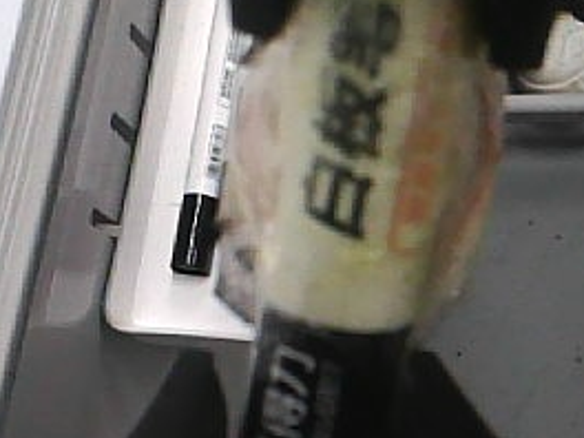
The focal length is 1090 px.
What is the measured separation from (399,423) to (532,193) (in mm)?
1053

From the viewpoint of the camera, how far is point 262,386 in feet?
0.348

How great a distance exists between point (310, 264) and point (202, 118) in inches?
14.22

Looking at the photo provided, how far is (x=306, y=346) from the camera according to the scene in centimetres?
10.2

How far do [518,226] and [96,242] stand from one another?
0.765m

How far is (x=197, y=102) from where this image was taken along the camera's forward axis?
0.458 m

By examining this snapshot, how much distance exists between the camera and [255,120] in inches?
4.04

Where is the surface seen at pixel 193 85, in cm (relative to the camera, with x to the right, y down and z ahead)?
(-4.2, -5.7, 46.0)

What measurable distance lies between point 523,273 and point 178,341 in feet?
2.400

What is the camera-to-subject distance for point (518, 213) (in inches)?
44.40

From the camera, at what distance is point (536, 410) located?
106.0 cm

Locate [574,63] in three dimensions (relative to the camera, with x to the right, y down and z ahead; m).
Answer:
(0.282, -0.156, 1.079)

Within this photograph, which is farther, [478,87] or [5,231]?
[5,231]

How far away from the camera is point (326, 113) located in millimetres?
94

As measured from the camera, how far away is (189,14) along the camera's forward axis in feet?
1.542

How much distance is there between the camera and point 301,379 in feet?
0.338

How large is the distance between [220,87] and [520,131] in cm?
74.8

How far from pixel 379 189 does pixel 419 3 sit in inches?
0.66

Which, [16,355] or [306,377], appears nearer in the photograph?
[306,377]

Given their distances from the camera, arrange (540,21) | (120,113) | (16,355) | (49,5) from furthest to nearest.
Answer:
(120,113) → (49,5) → (16,355) → (540,21)

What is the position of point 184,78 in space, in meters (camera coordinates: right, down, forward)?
(-0.046, -0.060, 0.461)

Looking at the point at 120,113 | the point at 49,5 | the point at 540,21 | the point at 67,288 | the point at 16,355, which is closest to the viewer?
the point at 540,21
